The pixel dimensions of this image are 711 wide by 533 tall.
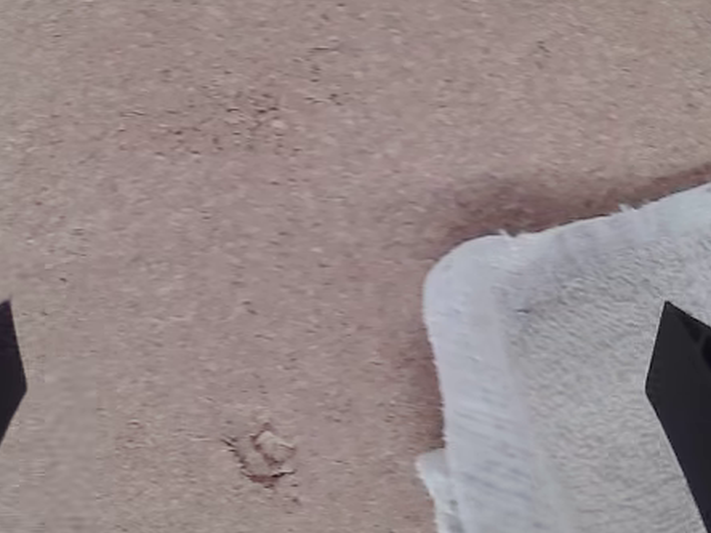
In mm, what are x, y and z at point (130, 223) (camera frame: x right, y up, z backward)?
(-47, 9, -181)

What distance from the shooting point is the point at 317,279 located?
18.1 centimetres

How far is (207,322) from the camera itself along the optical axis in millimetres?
182

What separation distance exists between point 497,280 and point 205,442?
70 mm

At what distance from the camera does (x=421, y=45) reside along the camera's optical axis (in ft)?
0.581

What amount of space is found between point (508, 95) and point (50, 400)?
11.9 centimetres

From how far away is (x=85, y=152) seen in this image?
181 mm

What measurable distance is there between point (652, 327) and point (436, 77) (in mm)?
70

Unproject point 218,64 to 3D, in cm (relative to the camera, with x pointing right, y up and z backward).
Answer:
(-2.8, 4.2, -17.8)

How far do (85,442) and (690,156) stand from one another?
0.147m

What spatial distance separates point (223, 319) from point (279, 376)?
1.7 centimetres

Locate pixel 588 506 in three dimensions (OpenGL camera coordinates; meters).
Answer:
(0.052, -0.053, -0.183)

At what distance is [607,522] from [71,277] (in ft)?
0.427

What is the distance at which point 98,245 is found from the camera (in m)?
0.182

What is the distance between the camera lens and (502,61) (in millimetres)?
177

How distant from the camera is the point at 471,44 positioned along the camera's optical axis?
0.177 meters

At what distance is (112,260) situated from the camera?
0.598 feet

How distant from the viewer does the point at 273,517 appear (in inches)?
7.28
